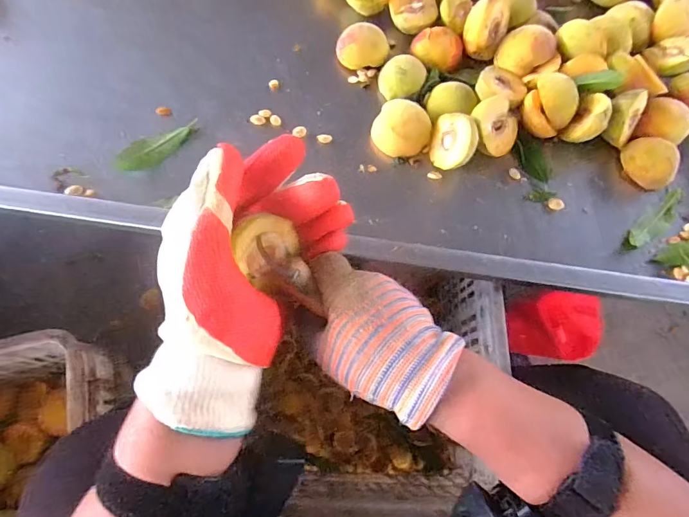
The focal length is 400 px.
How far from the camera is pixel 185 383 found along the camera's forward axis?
222 millimetres

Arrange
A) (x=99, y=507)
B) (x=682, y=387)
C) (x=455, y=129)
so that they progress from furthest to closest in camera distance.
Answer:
(x=682, y=387)
(x=455, y=129)
(x=99, y=507)

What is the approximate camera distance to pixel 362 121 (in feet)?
1.533

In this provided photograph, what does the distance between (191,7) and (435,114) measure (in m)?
0.353

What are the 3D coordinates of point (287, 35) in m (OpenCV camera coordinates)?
(-0.073, -0.286, 0.512)

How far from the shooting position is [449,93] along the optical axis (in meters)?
0.461

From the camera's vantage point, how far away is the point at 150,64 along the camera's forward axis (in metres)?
0.487

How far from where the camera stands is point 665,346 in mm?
787

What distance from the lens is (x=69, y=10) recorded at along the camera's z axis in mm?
506

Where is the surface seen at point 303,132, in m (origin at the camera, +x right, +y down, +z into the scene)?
(-0.047, -0.144, 0.455)

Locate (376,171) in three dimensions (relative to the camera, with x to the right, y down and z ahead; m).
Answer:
(0.036, -0.098, 0.450)

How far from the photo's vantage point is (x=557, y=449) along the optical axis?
0.233m

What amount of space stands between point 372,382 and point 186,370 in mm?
110

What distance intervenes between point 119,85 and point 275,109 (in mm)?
188

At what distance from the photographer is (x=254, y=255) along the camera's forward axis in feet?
0.876

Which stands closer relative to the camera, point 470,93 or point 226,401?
point 226,401

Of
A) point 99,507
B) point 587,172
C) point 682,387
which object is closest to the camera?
point 99,507

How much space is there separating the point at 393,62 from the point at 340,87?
0.069m

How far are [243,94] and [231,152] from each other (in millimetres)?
254

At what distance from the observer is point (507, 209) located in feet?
1.440

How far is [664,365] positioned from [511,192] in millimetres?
628

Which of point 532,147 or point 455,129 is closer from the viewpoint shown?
point 455,129

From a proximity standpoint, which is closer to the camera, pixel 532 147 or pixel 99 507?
pixel 99 507
